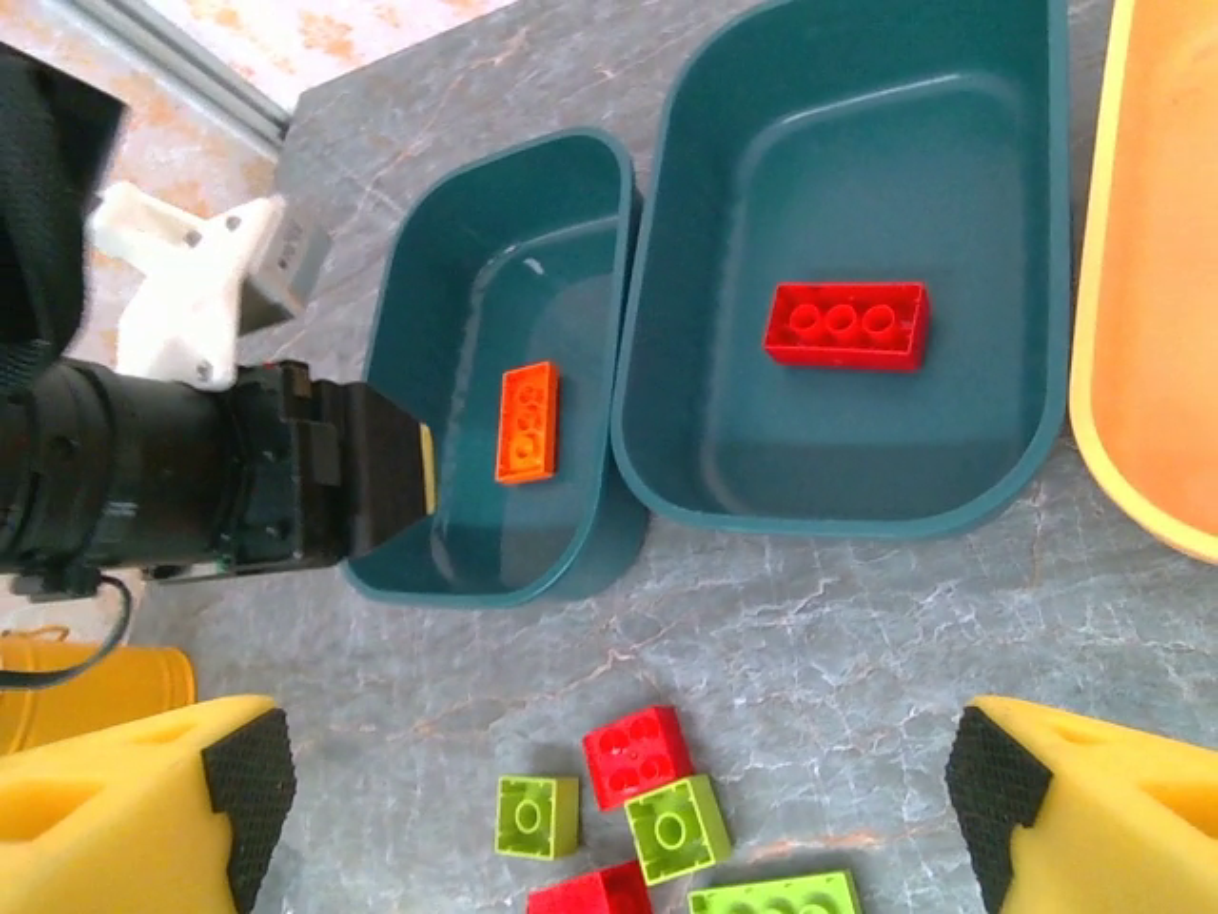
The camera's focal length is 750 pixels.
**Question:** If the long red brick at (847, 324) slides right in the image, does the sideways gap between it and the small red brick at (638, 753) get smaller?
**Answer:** No

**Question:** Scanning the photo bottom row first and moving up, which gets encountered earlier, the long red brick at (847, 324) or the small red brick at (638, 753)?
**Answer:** The small red brick

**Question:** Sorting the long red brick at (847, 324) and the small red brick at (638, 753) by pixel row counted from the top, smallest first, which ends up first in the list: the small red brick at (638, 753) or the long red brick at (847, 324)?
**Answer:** The long red brick

